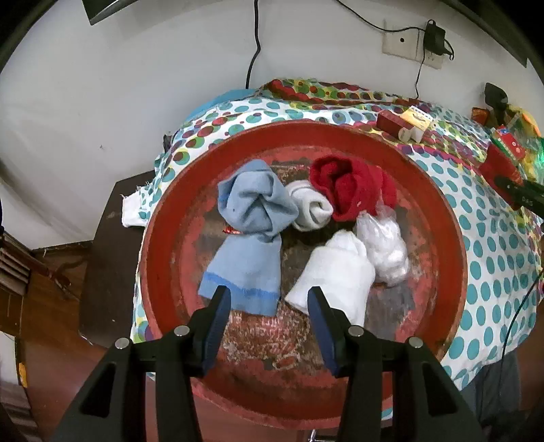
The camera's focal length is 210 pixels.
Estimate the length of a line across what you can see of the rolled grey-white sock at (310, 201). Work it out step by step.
True size ~ 4.6 cm
Opposite edges: (306, 179), (315, 230)
Size in the image = sqrt((315 - 306)**2 + (230 - 179)**2) = 52 px
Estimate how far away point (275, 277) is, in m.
0.169
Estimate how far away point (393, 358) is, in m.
0.061
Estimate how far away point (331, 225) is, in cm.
21.0
